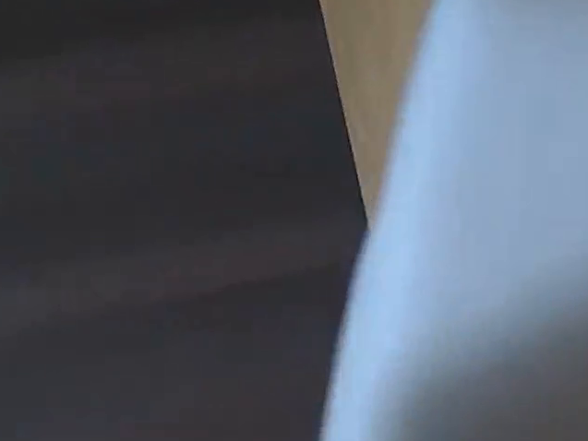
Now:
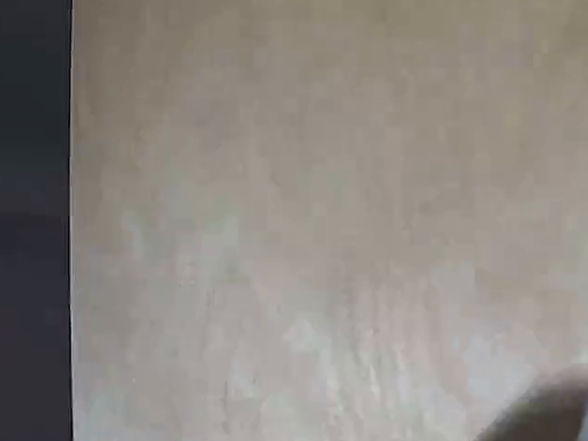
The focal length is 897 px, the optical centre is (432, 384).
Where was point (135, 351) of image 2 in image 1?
hidden
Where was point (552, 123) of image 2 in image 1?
out of view
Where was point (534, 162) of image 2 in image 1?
out of view
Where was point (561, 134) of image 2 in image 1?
out of view
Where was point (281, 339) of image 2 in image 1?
out of view
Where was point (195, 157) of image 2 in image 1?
hidden
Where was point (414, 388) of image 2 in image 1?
out of view
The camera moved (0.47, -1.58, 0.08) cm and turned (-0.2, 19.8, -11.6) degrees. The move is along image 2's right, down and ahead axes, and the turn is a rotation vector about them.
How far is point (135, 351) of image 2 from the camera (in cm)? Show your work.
Same point in image 1: hidden, so can't triangulate
Depth by eye ≈ 28.4 cm
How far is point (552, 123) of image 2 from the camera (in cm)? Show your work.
Same point in image 1: out of view, so can't triangulate
Depth by eye ≈ 12.3 cm
